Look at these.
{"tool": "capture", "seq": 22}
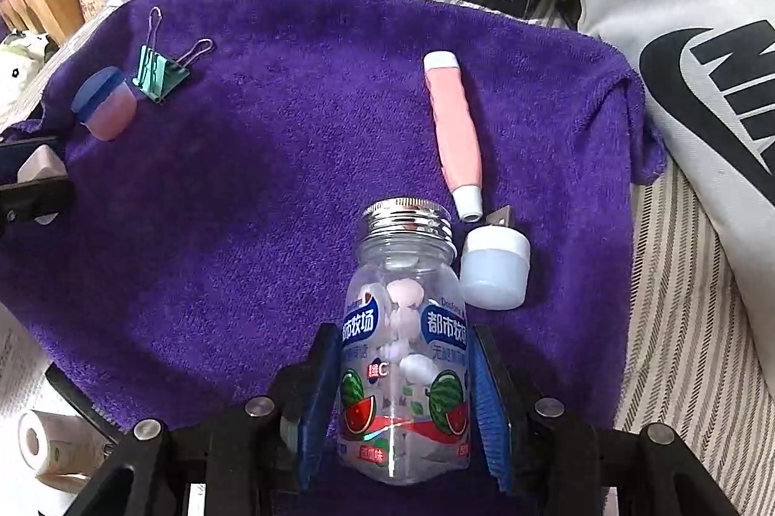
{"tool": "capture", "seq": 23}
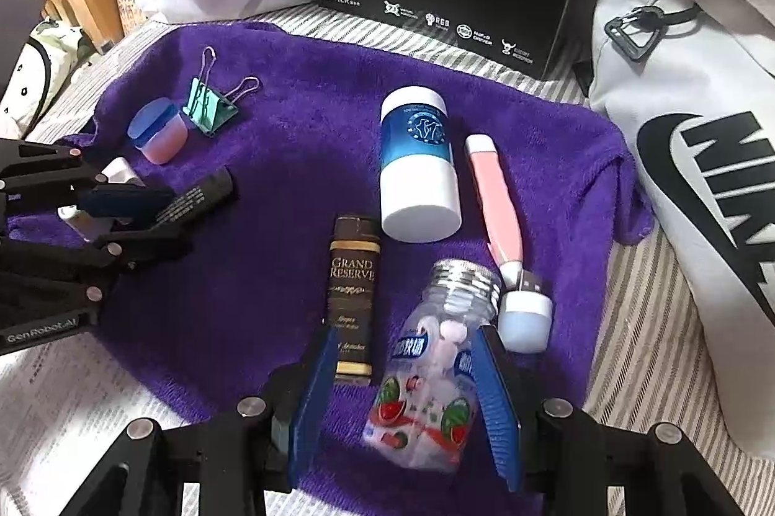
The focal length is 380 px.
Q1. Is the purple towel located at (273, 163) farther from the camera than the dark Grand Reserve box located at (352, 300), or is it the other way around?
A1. purple towel

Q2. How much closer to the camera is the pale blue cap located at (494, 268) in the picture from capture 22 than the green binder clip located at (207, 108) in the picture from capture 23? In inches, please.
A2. 3.8

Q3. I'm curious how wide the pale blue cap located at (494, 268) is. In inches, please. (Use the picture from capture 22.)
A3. 0.9

